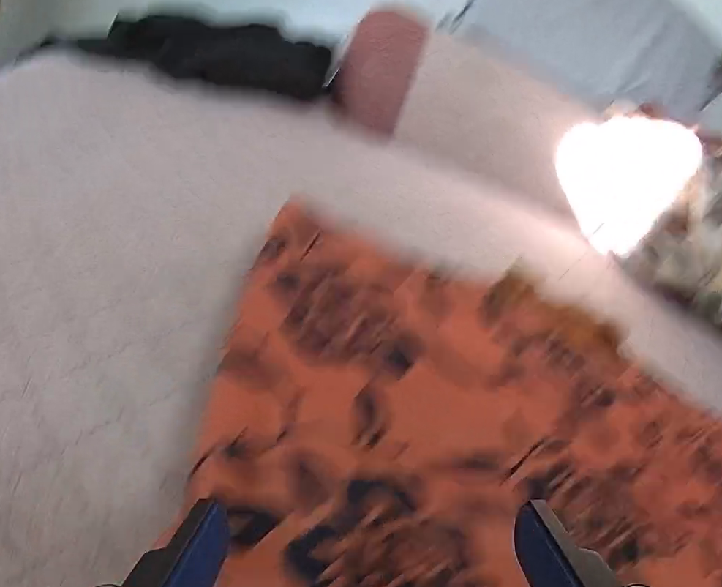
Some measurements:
Question: Roughly how far is point <574, 109> from point <533, 470> in the actual scene?
Answer: 712 millimeters

Question: Could you estimate how far point <687, 544> is from the camera?
Answer: 177 millimeters

Question: Estimate the camera's range to point <254, 233>.
Answer: 309 millimeters

Question: What's the depth of point <574, 109> in this frame?
Answer: 685 millimeters

Question: the camera and point <533, 470> less than 100 millimeters apart? Reply YES or NO.
Answer: NO

